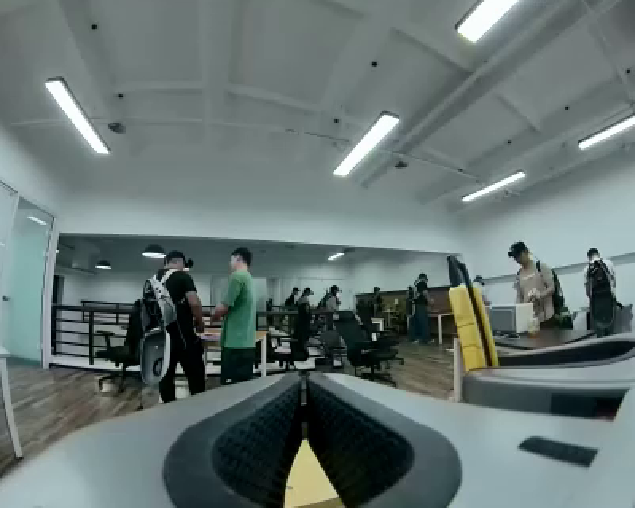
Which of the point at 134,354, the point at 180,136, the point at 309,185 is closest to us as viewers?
the point at 134,354

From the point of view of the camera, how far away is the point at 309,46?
2221 millimetres

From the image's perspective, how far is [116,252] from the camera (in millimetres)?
4590

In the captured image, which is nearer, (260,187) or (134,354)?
(134,354)

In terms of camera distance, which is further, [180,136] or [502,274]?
[502,274]

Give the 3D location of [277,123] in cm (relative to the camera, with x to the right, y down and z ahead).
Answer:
(-58.0, -197.4, 333.8)

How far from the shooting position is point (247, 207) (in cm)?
394.5

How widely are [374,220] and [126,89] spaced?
4.710 m

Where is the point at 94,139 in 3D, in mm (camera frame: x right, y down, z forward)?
(-2429, -1293, 1888)

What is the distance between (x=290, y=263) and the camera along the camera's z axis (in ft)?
18.298

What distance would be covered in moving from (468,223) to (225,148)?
583.6 centimetres

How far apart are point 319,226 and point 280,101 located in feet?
7.226

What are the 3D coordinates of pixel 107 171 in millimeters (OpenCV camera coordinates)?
(-3532, -1437, 3125)

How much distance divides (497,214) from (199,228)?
20.674 ft

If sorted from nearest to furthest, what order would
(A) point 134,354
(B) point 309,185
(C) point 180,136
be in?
(A) point 134,354 < (C) point 180,136 < (B) point 309,185

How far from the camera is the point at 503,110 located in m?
2.719

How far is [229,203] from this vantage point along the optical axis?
3851 mm

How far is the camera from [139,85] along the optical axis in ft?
7.328

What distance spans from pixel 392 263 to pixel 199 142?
5367mm

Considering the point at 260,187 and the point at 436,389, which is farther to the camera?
the point at 260,187

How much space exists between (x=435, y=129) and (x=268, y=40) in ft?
8.051

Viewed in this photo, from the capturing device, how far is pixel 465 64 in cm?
215.9

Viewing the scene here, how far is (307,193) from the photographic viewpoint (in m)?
4.412
